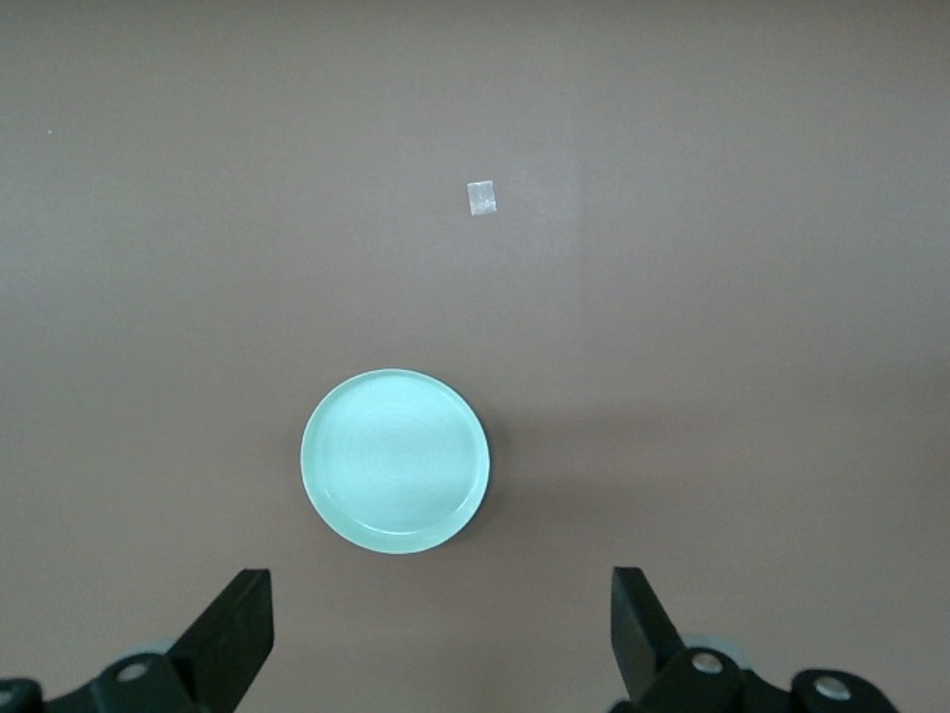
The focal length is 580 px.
Operator: What lateral correction lines the TCP up with the pale green plate located at <398, 462>? Tell me briefly.
Robot: From here, 7.1 cm to the left.
Operator: How far must the jaws travel forward to reach the level of the pale green plate located at <398, 462>? Tell me briefly.
Robot: About 40.3 cm, forward only.
